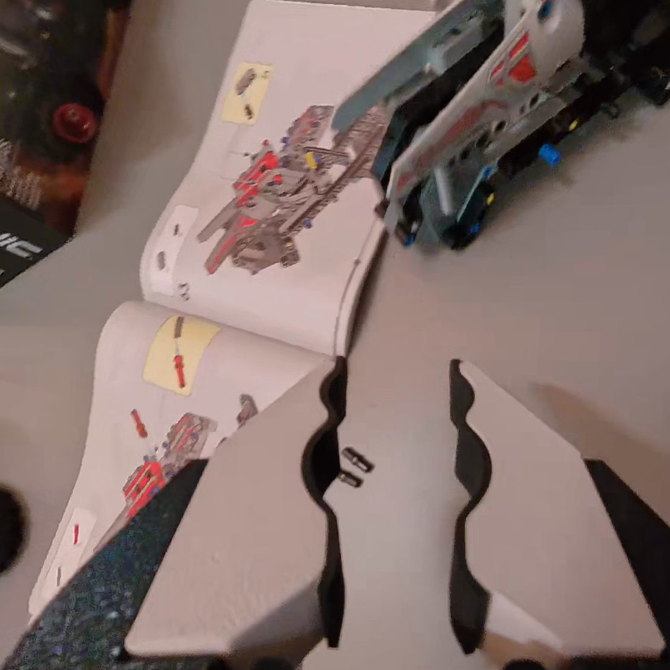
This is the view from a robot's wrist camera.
camera proximity the model at (529, 50) vs the open instruction booklet at (273, 212) - The model.
viewer distance to point (99, 267) - 322mm.
range delta point (362, 509) minus point (458, 405) - 105mm.
